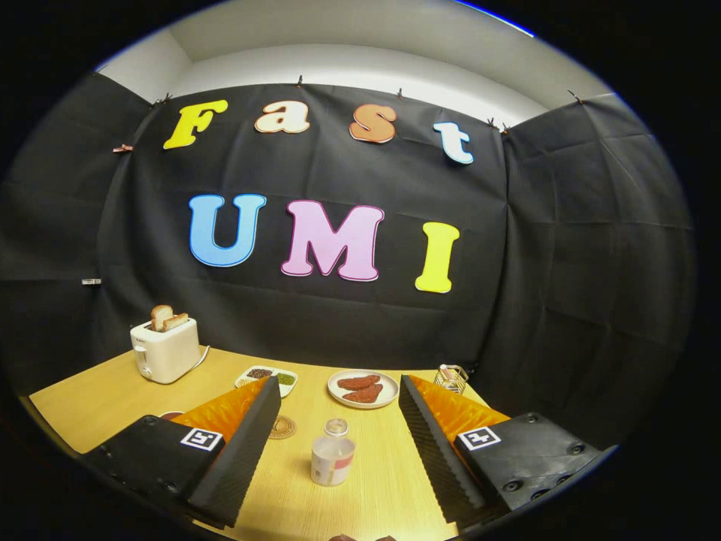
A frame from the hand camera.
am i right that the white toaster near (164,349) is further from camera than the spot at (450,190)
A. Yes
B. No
B
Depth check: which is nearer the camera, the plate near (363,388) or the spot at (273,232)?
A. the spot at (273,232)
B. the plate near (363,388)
B
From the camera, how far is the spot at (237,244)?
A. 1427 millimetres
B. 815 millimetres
B
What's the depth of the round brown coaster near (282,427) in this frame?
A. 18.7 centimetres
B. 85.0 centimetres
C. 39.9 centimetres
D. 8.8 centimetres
C
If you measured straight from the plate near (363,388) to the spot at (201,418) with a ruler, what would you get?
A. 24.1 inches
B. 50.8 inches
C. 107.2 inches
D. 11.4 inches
A
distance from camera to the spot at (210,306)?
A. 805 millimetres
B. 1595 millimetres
A
